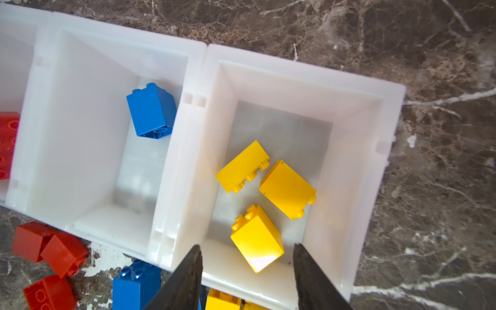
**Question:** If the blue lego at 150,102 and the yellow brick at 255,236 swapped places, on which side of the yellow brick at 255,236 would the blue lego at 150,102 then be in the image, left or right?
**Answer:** right

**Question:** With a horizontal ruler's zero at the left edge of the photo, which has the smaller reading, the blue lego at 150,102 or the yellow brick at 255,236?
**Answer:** the blue lego

